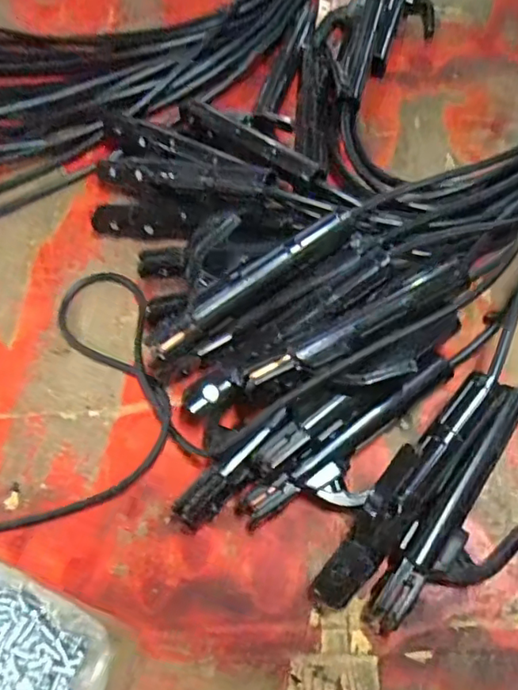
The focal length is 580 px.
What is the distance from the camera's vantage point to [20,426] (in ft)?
1.61

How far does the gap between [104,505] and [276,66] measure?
0.51 meters

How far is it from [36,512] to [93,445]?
6.4 cm

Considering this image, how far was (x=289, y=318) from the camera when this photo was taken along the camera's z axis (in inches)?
17.63

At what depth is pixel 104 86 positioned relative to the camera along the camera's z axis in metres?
0.64

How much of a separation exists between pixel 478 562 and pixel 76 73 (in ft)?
2.14

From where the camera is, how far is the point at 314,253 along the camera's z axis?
1.510 ft

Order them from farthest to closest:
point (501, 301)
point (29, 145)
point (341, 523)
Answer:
point (29, 145) > point (501, 301) > point (341, 523)

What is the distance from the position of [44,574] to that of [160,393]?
158 millimetres

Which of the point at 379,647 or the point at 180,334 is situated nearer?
the point at 379,647

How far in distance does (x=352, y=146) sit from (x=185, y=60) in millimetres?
239

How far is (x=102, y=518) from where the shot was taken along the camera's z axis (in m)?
0.45

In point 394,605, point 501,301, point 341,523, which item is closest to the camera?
point 394,605

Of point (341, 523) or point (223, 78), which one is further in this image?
point (223, 78)

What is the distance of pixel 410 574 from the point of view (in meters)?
0.39

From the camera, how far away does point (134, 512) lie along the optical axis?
17.72 inches

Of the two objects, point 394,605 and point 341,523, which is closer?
point 394,605

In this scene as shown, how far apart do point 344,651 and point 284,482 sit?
11.6 cm

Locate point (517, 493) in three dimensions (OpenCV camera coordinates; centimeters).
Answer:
(19.3, 11.0, 43.2)

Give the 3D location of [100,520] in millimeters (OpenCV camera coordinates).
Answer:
(-120, 133, 450)

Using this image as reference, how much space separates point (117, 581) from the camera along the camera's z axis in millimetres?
427

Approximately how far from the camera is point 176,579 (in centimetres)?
42.5

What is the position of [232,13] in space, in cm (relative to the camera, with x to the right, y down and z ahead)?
(-3.2, -39.6, 67.8)
